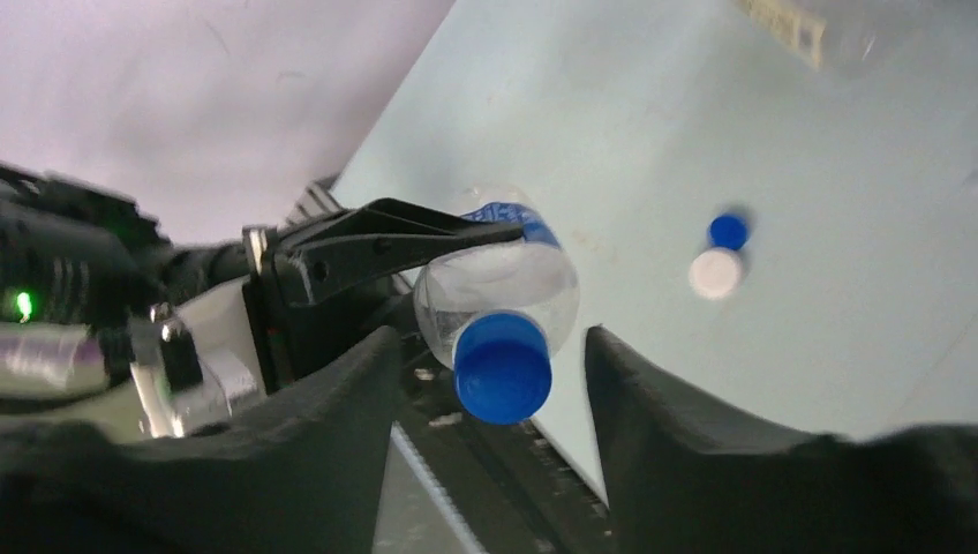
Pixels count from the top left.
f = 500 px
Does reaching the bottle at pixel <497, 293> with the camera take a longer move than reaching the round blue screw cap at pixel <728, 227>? No
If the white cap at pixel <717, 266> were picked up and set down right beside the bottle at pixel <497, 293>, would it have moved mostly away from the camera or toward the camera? Toward the camera
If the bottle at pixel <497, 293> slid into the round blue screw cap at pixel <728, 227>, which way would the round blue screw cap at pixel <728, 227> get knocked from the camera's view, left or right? Right
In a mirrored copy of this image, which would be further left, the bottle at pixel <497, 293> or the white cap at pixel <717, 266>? The white cap
